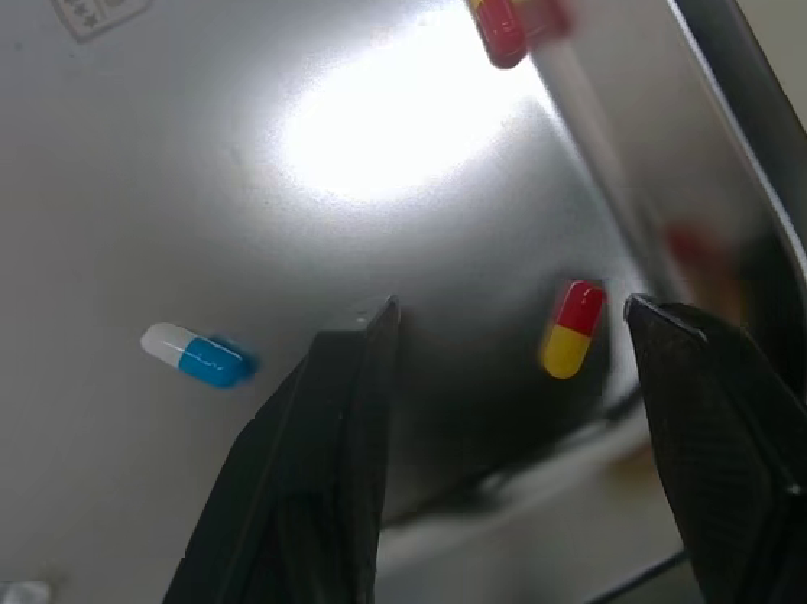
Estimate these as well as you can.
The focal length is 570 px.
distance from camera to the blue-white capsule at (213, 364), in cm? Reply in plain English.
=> The distance from the camera to the blue-white capsule at (213, 364) is 11.3 cm.
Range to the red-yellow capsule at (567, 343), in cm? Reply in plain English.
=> The estimated depth of the red-yellow capsule at (567, 343) from the camera is 11.4 cm.
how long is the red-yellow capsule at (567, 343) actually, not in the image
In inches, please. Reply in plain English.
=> The estimate for the length of the red-yellow capsule at (567, 343) is 0.8 in.
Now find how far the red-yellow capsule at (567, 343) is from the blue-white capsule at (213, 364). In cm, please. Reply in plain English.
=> The distance separating the blue-white capsule at (213, 364) and the red-yellow capsule at (567, 343) is roughly 7.1 cm.
